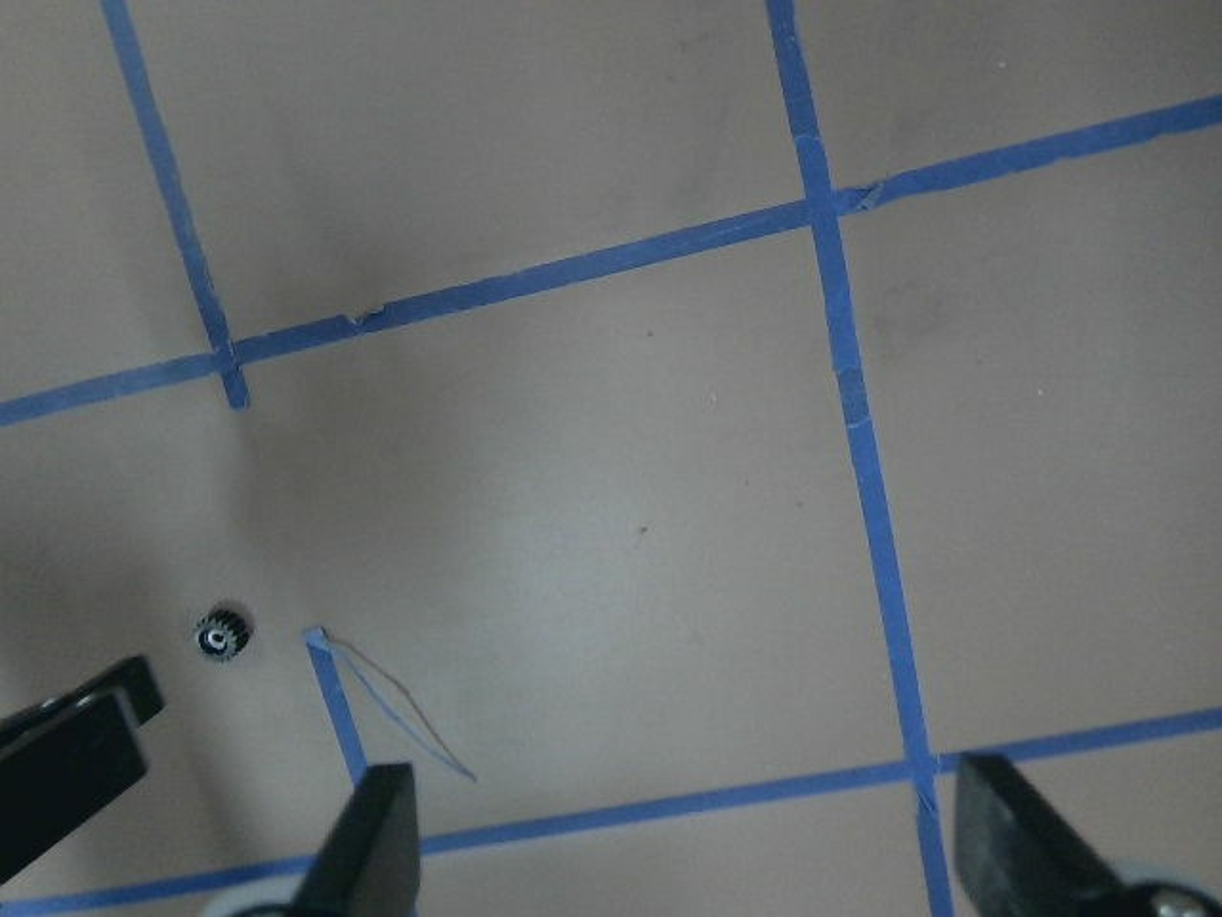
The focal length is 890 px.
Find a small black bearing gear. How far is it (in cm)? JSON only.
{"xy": [222, 631], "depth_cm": 39.1}
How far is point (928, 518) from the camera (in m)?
0.36
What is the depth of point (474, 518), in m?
0.38
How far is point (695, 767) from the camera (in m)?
0.39
